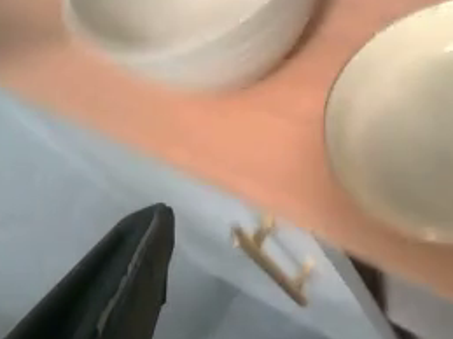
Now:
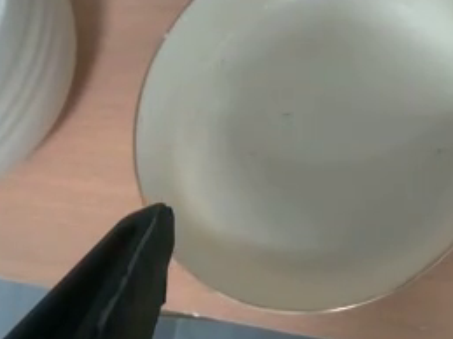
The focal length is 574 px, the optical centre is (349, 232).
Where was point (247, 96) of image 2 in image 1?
[414, 94]
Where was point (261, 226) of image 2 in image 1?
[396, 179]
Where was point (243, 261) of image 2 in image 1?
[375, 197]
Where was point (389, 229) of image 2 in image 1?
out of view
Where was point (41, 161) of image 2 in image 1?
[246, 93]
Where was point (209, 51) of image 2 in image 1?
[396, 57]
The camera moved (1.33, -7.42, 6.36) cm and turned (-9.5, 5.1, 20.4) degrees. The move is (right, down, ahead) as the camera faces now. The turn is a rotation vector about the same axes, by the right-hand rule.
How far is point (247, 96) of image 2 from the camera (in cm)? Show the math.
Same point in image 1: (414, 94)
Lens distortion: small
Without the rotation = (414, 94) rotated by (9.5, -5.1, -20.4) degrees = (293, -15)
Disparity in y = -15 - 96 = -111 px
Pixels from centre = -15 - 232 = -247 px
Depth = (focal length * move down - pixels from centre * move ahead) / disparity = (574 * (-7.42) - (-247) * 6.36) / (-111) = (-4259.08 - (-1570.92)) / (-111) = -2688.16 / (-111) = 24.2 cm
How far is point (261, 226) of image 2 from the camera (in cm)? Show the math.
Same point in image 1: (396, 179)
Lens distortion: small
Without the rotation = (396, 179) rotated by (9.5, -5.1, -20.4) degrees = (307, 78)
Disparity in y = 78 - 226 = -148 px
Pixels from centre = 78 - 232 = -154 px
Depth = (focal length * move down - pixels from centre * move ahead) / disparity = (574 * (-7.42) - (-154) * 6.36) / (-148) = (-4259.08 - (-979.44)) / (-148) = -3279.64 / (-148) = 22.2 cm
